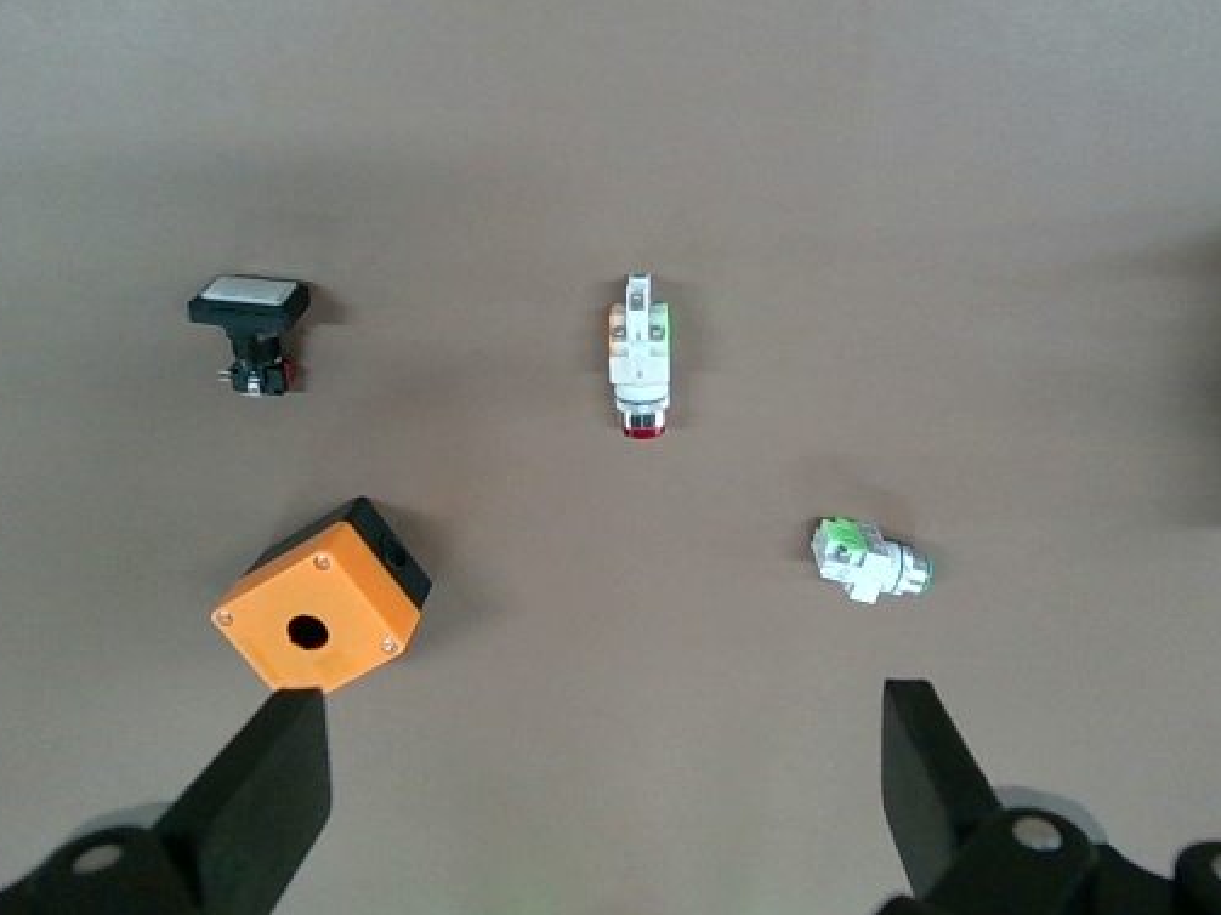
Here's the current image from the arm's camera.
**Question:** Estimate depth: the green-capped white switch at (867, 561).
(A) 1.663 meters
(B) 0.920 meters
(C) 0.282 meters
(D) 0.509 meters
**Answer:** (D)

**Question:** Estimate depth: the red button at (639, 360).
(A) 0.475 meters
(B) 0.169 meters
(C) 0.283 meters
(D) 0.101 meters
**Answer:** (A)

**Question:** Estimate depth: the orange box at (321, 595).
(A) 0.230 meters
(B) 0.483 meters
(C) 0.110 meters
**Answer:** (B)

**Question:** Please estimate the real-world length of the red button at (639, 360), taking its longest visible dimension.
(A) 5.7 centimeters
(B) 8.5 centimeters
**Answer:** (B)

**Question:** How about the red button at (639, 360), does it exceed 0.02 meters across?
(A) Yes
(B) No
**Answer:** (A)

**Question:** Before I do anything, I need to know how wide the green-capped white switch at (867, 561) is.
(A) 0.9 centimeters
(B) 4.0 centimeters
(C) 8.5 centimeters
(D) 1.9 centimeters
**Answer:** (B)

